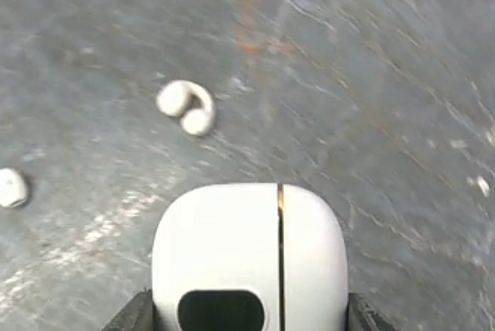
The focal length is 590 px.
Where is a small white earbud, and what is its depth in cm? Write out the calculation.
Position in the image: (177, 98)
Edges: (166, 86), (213, 124)
Size in the image = sqrt((213 - 166)^2 + (124 - 86)^2) = 60 px
True size ≈ 2.9 cm
Distance from the camera = focal length * true size / size in the image = 590 * 2.9 / 60 = 28.5 cm
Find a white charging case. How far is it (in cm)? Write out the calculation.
Position in the image: (251, 293)
Edges: (153, 295), (347, 295)
Size in the image = 347 - 153 = 194 px
True size ≈ 4.3 cm
Distance from the camera = focal length * true size / size in the image = 590 * 4.3 / 194 = 13.1 cm
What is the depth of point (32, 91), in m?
0.29
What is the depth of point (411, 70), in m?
0.29
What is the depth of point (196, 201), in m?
0.13
